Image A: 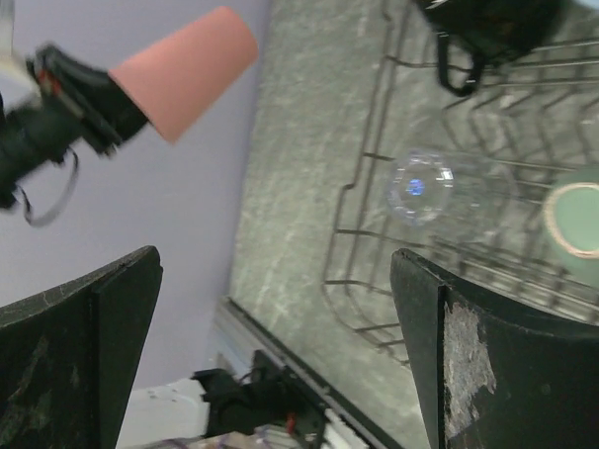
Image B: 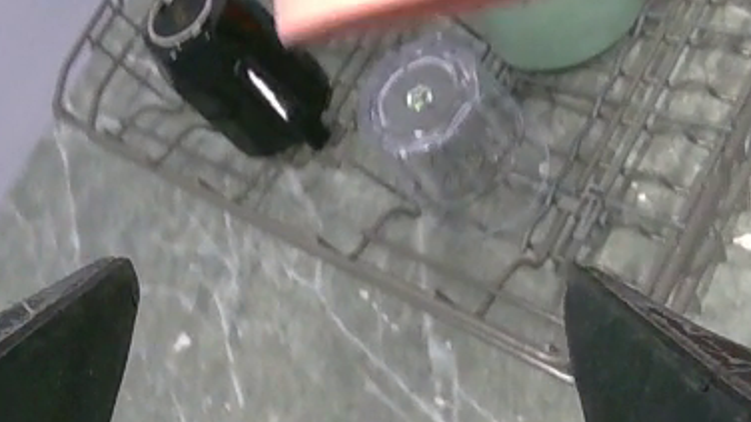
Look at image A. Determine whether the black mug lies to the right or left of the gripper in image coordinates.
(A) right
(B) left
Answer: A
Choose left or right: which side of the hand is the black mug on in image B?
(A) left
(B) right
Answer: A
